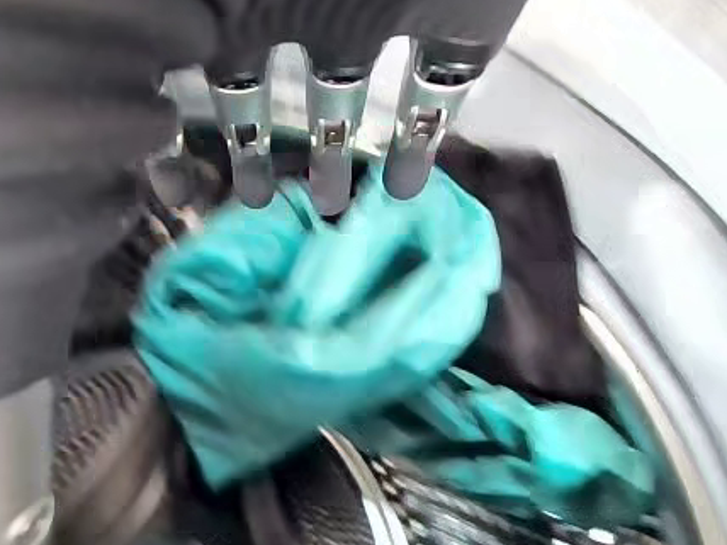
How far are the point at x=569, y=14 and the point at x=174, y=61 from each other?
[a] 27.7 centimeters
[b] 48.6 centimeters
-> a
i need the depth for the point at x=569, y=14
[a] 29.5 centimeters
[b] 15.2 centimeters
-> a
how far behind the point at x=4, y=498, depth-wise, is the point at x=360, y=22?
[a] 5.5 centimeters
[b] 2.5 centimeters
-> b
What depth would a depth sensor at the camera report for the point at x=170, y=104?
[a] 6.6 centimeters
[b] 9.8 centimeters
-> a
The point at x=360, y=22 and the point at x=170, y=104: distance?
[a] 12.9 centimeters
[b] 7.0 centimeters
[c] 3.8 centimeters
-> c
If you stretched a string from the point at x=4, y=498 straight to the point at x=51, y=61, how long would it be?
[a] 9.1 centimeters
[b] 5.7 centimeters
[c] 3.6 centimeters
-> b
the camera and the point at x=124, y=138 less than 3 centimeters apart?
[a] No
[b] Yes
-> a
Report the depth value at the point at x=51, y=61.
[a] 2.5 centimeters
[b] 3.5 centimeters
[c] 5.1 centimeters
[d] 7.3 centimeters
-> c
